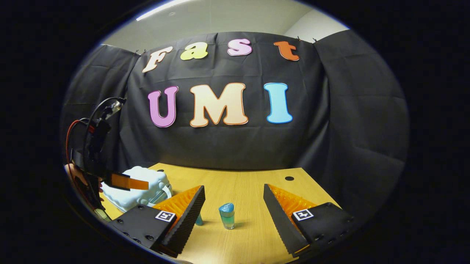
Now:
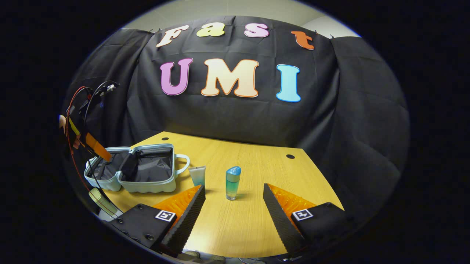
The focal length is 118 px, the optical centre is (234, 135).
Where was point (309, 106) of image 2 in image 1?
[302, 124]
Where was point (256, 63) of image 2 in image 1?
[242, 85]
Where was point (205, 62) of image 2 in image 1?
[191, 90]
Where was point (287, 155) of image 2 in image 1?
[286, 177]
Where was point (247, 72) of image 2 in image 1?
[234, 97]
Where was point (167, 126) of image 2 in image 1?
[161, 158]
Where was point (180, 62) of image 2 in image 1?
[166, 91]
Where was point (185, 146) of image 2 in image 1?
[182, 177]
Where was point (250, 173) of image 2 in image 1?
[248, 201]
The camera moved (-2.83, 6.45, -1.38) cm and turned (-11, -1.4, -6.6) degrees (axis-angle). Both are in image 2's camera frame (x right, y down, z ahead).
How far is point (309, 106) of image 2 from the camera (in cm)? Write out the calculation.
Same point in image 1: (302, 124)
Lens distortion: too large to triangulate
Depth ≈ 68.1 cm
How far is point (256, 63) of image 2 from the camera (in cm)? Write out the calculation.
Same point in image 1: (242, 85)
Lens distortion: too large to triangulate
Depth ≈ 63.8 cm
